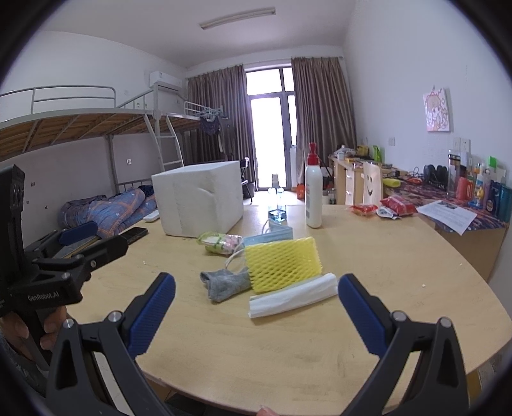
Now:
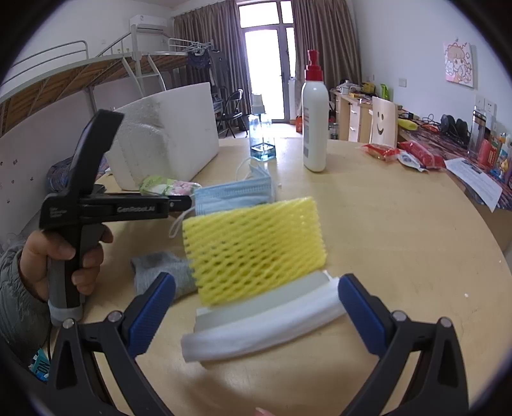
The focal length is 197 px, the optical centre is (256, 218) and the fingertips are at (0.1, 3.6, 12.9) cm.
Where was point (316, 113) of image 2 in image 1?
[314, 187]
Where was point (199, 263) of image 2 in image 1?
[254, 267]
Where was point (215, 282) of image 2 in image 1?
[263, 278]
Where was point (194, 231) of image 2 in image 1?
[251, 254]
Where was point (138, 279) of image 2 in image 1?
[211, 280]
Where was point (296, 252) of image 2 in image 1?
[305, 264]
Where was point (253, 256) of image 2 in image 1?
[283, 265]
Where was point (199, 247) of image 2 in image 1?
[255, 259]
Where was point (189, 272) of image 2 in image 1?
[245, 277]
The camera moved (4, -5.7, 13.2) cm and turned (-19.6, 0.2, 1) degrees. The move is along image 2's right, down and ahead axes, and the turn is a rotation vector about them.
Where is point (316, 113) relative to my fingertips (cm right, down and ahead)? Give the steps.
Same point in image 1: (314, 187)
Lens distortion: too large to triangulate
Estimated depth ≈ 24.2 cm
Right of the camera ≈ 8.5 cm
Down from the camera ≈ -15.0 cm
From the fingertips = (right, down, depth) - fingertips = (8.5, -15.0, 24.2) - (0.1, 3.6, 12.9) = (8.4, -18.6, 11.3) cm
Between the fingers? no
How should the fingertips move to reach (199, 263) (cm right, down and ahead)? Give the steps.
Same point in image 1: (254, 267)
Lens distortion: small
Corrected for the turn = (254, 267) rotated by (19.6, -0.2, -1) degrees = (254, 199)
Shift in y = 199 - 263 = -64 px
Pixels from centre = 199 - 218 = -19 px
Depth = (focal length * move down - pixels from centre * move ahead) / shift = (197 * (-5.7) - (-19) * 13.2) / (-64) = (-1122.9 - (-250.8)) / (-64) = -872.1 / (-64) = 13.6 cm
Right of the camera ≈ -4.1 cm
Down from the camera ≈ 3.3 cm
From the fingertips = (right, down, depth) - fingertips = (-4.1, 3.3, 13.6) - (0.1, 3.6, 12.9) = (-4.2, -0.3, 0.7) cm
Between the fingers? maybe
